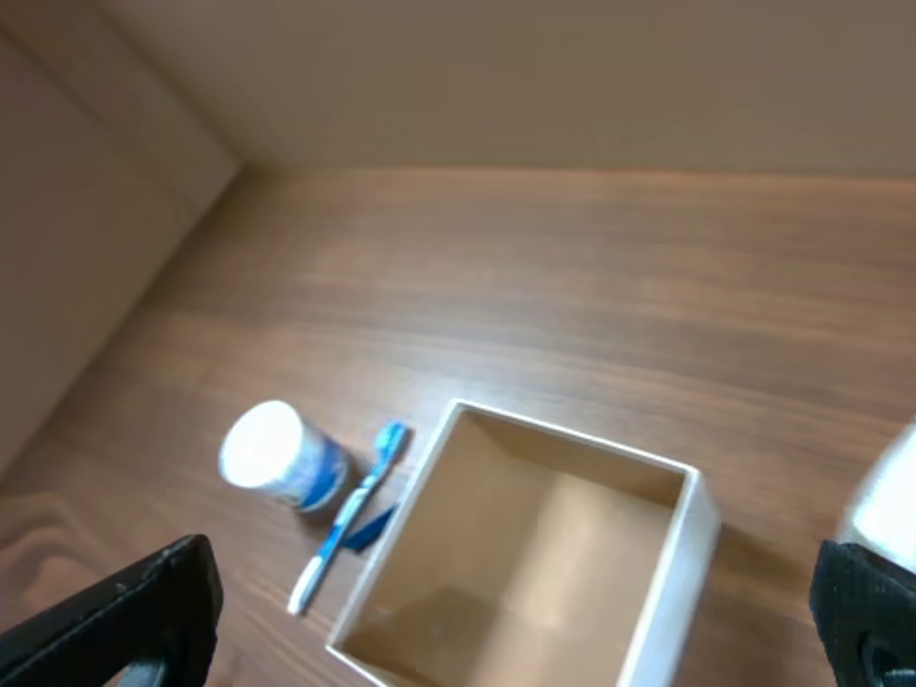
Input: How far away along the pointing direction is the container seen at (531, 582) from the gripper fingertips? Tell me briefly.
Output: Around 28 centimetres forward.
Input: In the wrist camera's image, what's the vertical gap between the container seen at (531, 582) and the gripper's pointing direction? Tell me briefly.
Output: Approximately 29 centimetres down.
